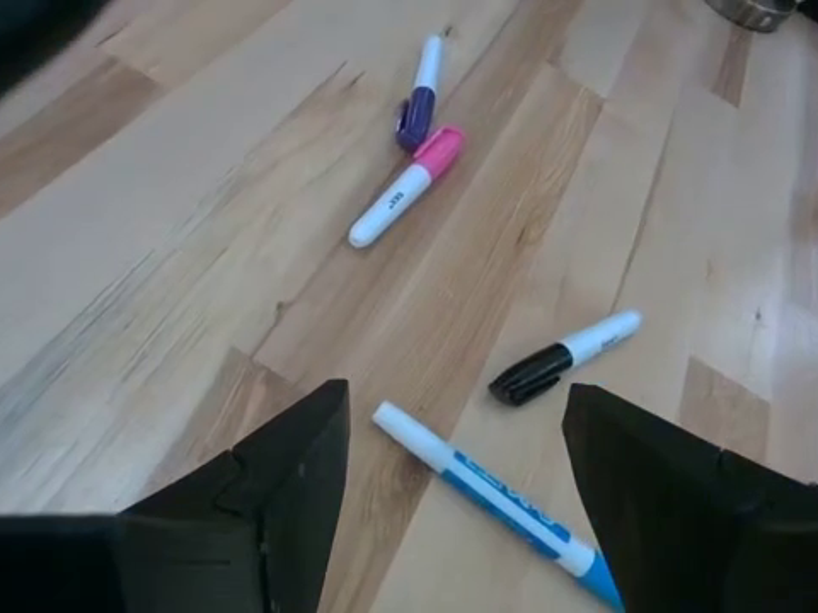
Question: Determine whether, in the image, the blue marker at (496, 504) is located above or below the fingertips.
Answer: Below

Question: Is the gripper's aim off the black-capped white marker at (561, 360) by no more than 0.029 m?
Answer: No

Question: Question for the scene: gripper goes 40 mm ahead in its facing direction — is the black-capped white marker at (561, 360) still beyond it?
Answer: Yes

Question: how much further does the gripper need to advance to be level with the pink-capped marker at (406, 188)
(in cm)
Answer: 14.6

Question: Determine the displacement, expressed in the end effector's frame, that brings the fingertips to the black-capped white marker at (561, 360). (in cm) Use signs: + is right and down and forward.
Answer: [5.0, 3.8, 10.4]

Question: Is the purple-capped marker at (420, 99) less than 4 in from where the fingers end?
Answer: No

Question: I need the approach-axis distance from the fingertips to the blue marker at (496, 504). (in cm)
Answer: 5.8

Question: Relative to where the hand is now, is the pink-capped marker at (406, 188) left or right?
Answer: left

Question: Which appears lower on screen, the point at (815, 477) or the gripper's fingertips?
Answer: The point at (815, 477)

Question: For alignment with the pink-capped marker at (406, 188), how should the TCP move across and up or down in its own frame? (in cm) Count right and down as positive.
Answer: [-1.3, -2.4]

